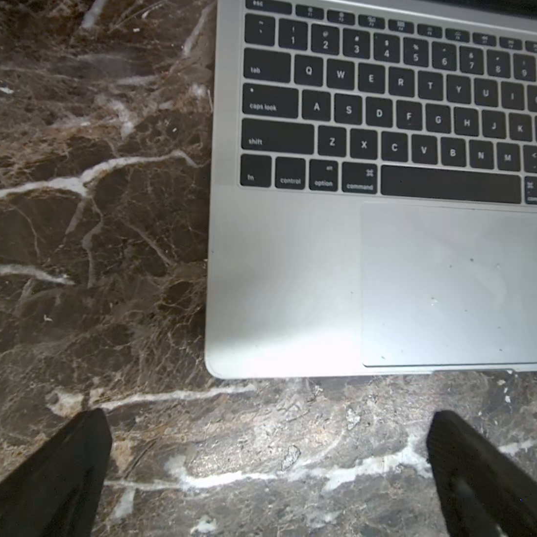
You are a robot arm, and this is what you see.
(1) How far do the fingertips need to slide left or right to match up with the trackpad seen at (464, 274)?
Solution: 11.6 cm to the right or so.
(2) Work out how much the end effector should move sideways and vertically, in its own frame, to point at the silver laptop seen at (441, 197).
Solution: Go 10.3 cm to the right and 2.3 cm up.
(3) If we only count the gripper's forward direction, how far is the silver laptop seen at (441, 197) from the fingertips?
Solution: About 12.1 cm along the axis.
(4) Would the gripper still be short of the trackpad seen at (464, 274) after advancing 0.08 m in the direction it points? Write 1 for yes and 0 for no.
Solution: 1
